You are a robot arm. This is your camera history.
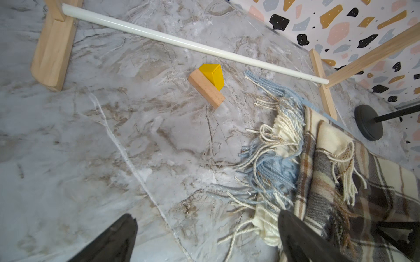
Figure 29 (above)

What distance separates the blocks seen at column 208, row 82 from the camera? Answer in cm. 26.5
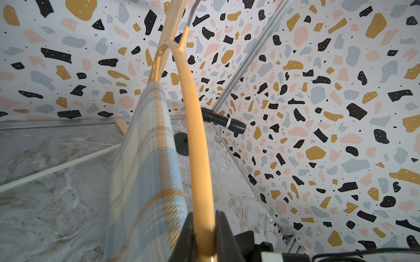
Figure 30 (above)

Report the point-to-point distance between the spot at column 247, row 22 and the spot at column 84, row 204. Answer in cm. 76.1
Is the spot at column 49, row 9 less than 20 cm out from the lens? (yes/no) no
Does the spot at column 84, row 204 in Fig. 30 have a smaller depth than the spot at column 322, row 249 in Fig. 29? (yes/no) no
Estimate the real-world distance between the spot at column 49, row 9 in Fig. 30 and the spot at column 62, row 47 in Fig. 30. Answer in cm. 7.2
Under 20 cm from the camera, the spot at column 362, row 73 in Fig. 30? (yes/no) no
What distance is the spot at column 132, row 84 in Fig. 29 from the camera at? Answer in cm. 23.3
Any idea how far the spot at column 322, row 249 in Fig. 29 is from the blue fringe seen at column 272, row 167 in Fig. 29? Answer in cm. 20.8
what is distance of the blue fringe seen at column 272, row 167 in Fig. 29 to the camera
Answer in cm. 25.8
